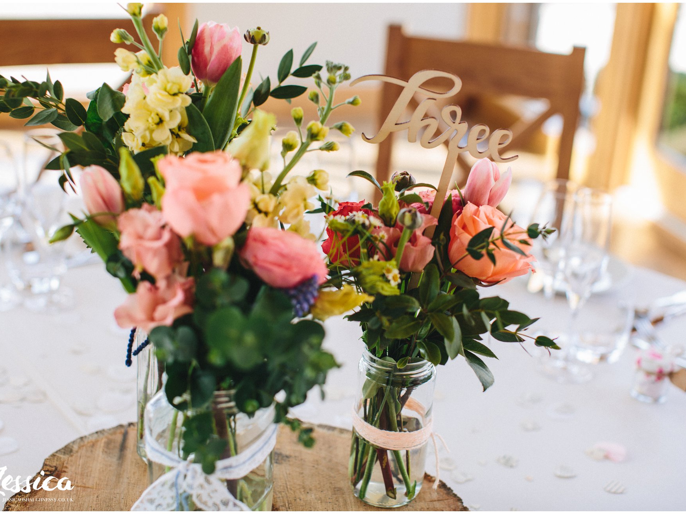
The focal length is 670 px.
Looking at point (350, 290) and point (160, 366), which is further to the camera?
point (160, 366)

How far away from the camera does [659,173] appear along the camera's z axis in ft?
11.4

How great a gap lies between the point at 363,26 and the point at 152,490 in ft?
14.9

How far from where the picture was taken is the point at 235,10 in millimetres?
4299

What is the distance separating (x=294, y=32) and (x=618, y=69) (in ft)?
6.93

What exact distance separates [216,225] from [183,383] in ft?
0.46

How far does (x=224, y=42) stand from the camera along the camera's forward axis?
0.59 m

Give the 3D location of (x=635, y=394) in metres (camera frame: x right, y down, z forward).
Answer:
(0.43, 0.20, 0.98)

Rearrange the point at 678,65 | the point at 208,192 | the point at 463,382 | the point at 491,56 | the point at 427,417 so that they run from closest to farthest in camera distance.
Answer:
the point at 208,192
the point at 427,417
the point at 463,382
the point at 491,56
the point at 678,65

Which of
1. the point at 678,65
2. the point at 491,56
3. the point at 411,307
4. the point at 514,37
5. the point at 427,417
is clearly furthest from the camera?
the point at 514,37

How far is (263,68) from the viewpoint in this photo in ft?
14.6

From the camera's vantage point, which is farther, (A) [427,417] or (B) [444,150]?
(B) [444,150]

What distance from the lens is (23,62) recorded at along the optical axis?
174cm

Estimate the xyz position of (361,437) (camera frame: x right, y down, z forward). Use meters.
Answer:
(0.02, 0.19, 0.70)

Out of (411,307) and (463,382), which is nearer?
(411,307)

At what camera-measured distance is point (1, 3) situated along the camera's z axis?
3.93m

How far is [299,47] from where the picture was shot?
448 centimetres

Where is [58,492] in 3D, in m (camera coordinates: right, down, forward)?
(-0.31, 0.26, 0.73)

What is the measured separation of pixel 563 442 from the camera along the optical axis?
889mm

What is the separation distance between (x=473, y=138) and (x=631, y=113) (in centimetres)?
341

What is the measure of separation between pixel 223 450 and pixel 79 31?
61.8 inches

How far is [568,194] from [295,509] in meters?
0.67

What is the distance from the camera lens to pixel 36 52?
5.76 feet
